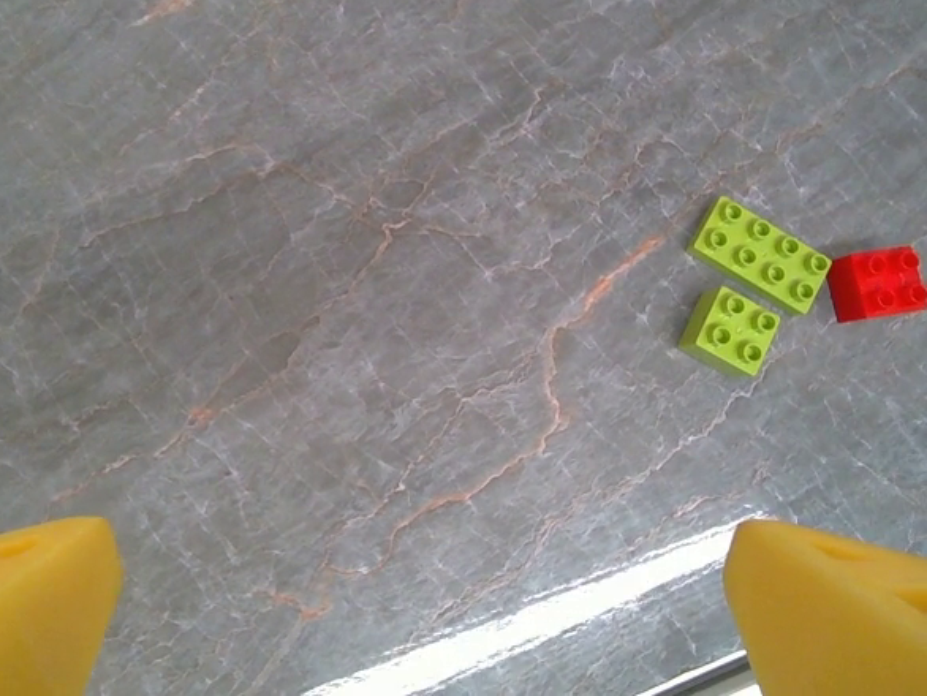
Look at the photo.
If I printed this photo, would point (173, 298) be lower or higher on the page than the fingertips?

higher

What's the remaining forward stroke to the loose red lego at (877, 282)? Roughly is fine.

about 8 inches

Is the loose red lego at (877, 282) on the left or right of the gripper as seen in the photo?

right

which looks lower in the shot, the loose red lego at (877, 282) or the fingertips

the fingertips

